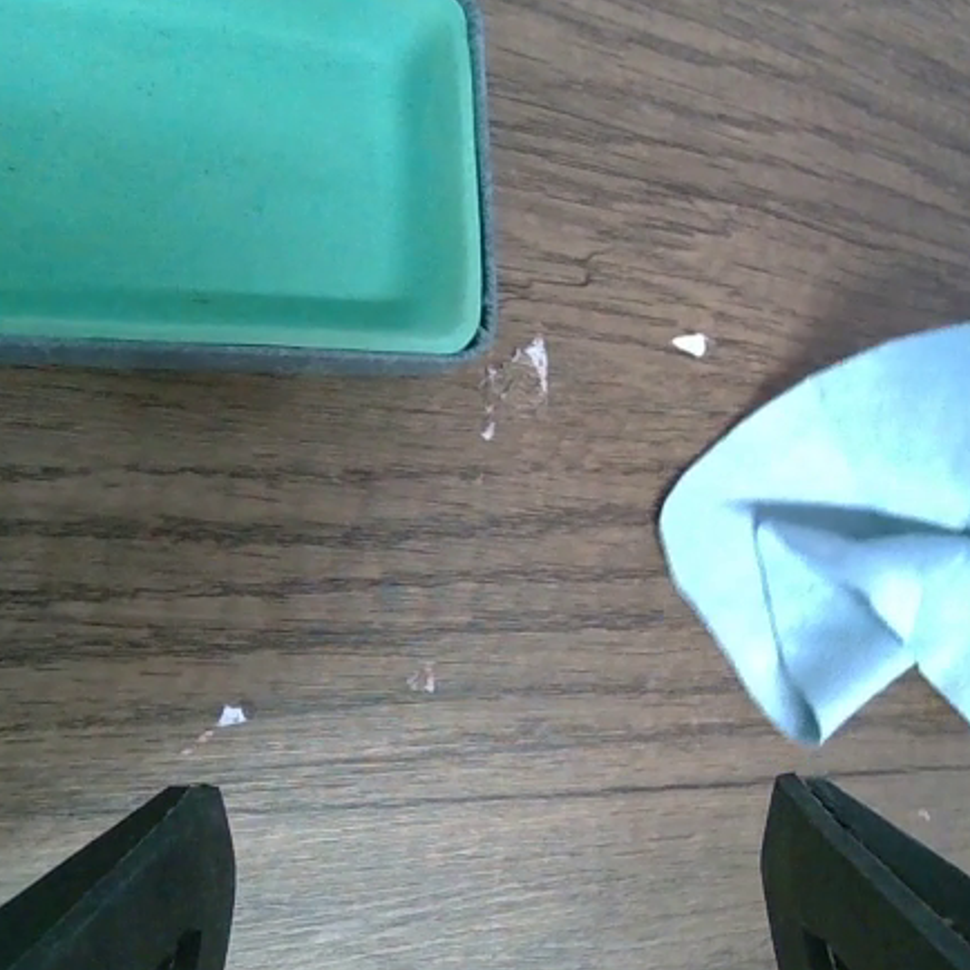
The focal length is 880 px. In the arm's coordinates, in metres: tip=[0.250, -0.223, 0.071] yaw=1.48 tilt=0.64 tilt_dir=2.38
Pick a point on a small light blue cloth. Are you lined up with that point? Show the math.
Small light blue cloth: pixel (939, 508)
Spot straight below the gripper: (347, 733)
Gap right in the image ≈ 0.140 m
Gap up in the image ≈ 0.041 m
Image right, in the arm's axes = (cos(yaw), sin(yaw)) = (cos(1.48), sin(1.48)) = (0.091, 0.996)
Image up, in the arm's axes = (-sin(yaw), cos(yaw)) = (-0.996, 0.091)
Move = gap right × image right + gap up × image up = 0.140 × (0.091, 0.996) + 0.041 × (-0.996, 0.091) = (-0.028, 0.143) m
New position = tip + move = (0.250, -0.223) + (-0.028, 0.143) = (0.222, -0.080) m
Length of the move = √((-0.028)² + 0.143²) = 0.146 m
Lined up (within 0.02 m)? 0.146 ≥ 0.02, so no
